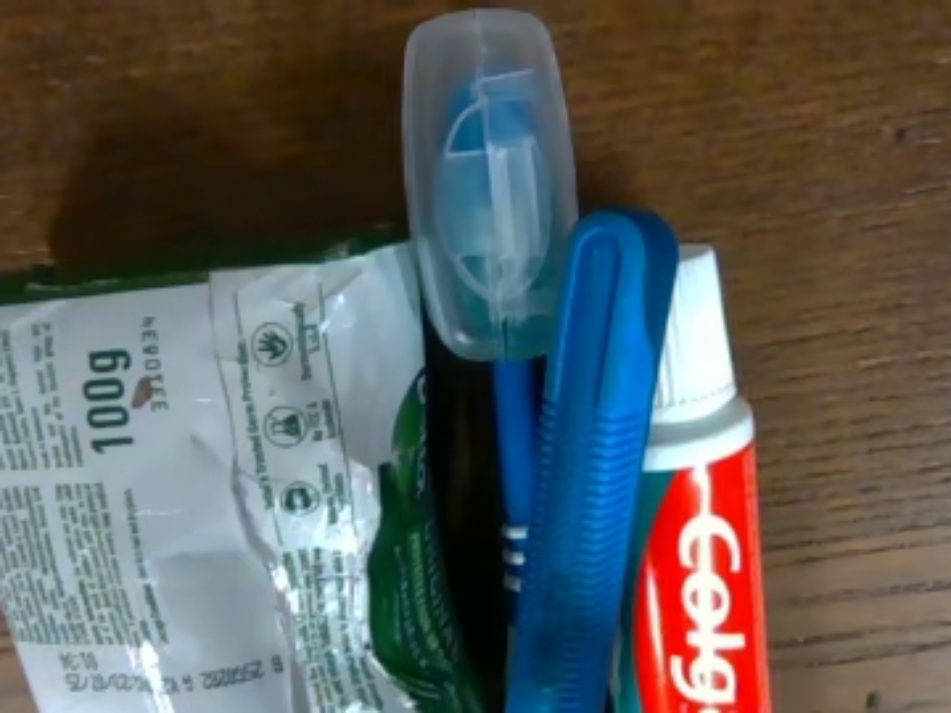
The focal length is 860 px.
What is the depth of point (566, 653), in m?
0.100
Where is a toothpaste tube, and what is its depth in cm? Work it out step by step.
Pixel: (696, 645)
Edge pixels: (632, 600), (761, 591)
Apparent size = sqrt((761 - 632)**2 + (600 - 591)**2) = 129 px
True size ~ 1.7 cm
Distance from the camera = focal length * true size / apparent size = 860 * 1.7 / 129 = 11.3 cm
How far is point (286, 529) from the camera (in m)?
0.096
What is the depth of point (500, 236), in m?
0.091
